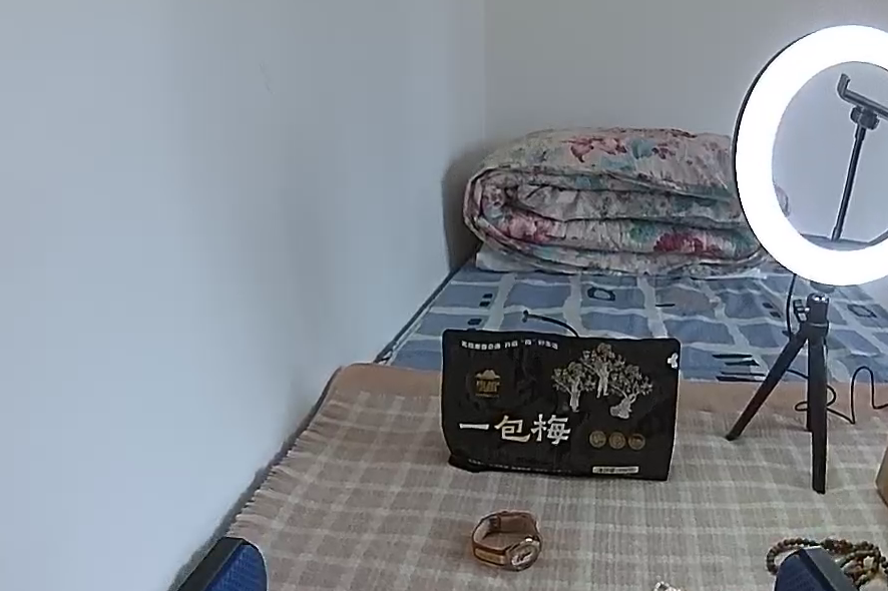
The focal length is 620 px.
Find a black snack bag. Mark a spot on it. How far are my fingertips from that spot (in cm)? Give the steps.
Where the fingertips would meet: pixel (511, 532), depth ≈ 13.1 cm
Black snack bag: pixel (524, 402), depth ≈ 62.0 cm
Forward = object depth - fingertip depth = 62.0 - 13.1 = 48.9 cm
Right of the fingertips ≈ 1.2 cm
Down from the fingertips ≈ -0.4 cm
Distance = √(forward² + right² + down²) = √(48.9² + 1.2² + (-0.4)²) = 48.9 cm
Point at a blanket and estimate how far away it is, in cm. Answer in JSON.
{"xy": [563, 198], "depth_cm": 134.6}
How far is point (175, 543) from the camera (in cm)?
48.1
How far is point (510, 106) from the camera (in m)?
1.714
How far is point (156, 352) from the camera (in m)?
0.458
